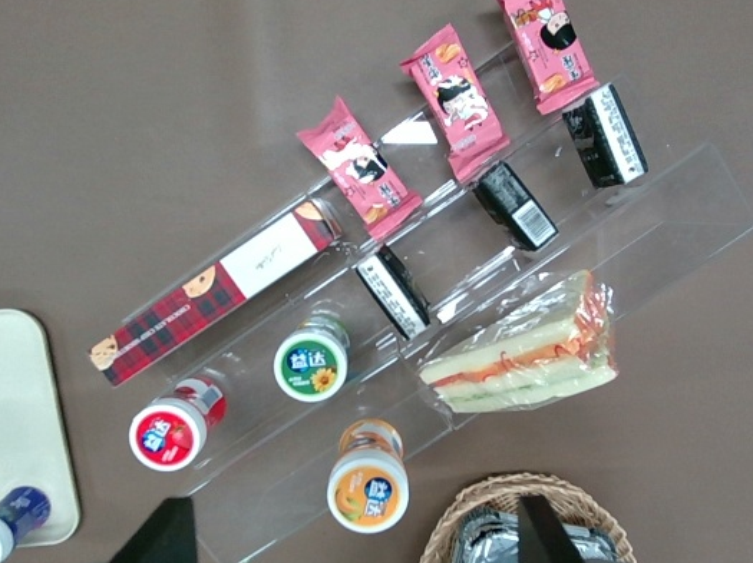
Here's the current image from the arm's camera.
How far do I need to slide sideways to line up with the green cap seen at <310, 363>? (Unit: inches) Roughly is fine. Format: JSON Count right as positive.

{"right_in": -2}

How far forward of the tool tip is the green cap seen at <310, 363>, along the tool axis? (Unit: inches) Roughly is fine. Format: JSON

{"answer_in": 10}

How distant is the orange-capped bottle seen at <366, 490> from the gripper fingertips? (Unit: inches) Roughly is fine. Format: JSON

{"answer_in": 9}

